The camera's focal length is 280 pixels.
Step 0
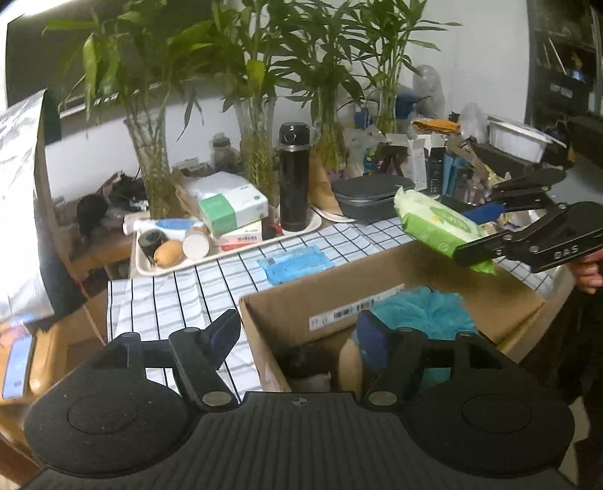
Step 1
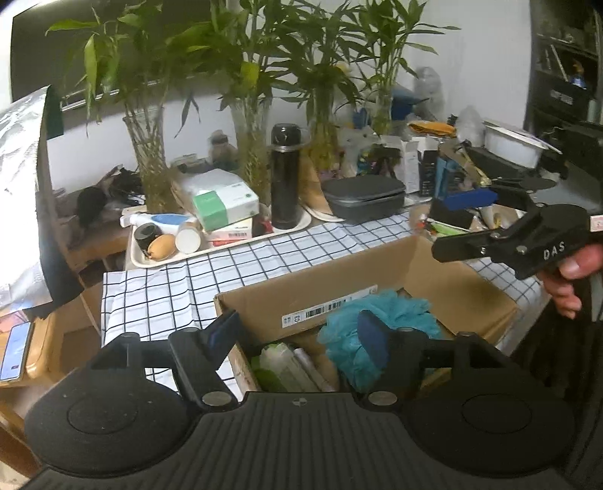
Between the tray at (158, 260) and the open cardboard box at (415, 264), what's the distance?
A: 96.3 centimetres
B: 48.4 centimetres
B
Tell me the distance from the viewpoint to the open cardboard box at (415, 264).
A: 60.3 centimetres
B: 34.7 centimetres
B
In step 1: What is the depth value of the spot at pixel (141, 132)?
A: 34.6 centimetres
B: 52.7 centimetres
B
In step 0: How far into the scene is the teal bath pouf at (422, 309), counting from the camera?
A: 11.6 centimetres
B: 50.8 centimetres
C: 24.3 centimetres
C
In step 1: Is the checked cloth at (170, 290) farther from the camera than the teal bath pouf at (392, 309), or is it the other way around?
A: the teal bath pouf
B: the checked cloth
B
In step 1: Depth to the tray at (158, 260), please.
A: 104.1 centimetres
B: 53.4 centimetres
B
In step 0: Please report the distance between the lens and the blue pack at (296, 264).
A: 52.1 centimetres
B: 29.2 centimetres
A
